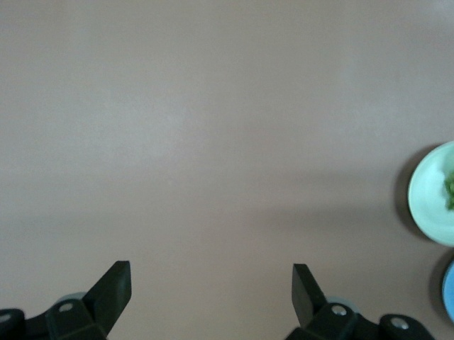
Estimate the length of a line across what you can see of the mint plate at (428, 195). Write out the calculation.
Real size: about 16.4 cm
Edge pixels: (430, 151), (430, 238)
Apparent size = 238 - 151 = 87 px
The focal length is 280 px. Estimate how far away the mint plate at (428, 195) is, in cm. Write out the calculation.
Distance from the camera = focal length * real size / apparent size = 280 * 16.4 / 87 = 52.8 cm
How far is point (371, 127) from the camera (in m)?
0.520
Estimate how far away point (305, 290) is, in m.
0.124
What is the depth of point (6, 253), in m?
0.553
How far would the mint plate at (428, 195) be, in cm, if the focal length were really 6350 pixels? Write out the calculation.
Distance from the camera = focal length * real size / apparent size = 6350 * 16.4 / 87 = 1197.0 cm
